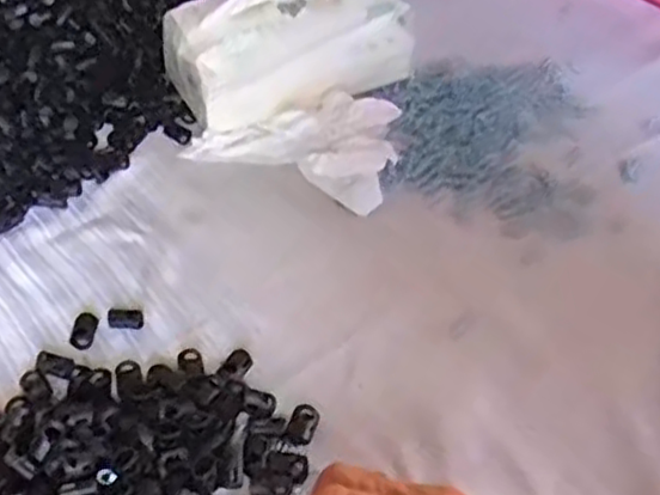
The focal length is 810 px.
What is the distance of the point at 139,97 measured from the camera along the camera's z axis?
22.75 inches

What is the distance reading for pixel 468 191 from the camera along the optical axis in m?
0.546

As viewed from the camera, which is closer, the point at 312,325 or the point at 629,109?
the point at 312,325

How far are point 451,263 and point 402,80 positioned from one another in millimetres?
166

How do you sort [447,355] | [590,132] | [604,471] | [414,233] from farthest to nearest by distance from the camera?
[590,132] → [414,233] → [447,355] → [604,471]

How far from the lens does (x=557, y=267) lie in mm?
520

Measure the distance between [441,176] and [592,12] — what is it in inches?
10.69

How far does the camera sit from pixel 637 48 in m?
0.675

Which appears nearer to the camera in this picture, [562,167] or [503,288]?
[503,288]

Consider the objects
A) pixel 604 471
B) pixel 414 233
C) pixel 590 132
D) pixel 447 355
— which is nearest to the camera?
pixel 604 471

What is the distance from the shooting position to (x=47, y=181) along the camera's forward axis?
0.526 meters

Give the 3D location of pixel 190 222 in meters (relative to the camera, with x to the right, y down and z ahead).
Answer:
(-0.089, -0.016, 0.515)

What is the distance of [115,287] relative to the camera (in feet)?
1.575

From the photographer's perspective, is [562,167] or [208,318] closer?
[208,318]

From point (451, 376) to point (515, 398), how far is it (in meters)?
0.036

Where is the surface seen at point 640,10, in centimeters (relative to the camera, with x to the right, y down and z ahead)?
(26.6, -20.4, 71.2)

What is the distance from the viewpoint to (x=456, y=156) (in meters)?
0.558

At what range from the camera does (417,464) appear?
0.418 m

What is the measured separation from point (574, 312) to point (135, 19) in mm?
374

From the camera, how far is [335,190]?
52.4cm

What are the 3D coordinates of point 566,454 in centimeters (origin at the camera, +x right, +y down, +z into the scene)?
(12.2, 10.7, 42.8)

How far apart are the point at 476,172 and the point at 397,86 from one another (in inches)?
3.95

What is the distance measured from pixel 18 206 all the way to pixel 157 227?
9.2 cm
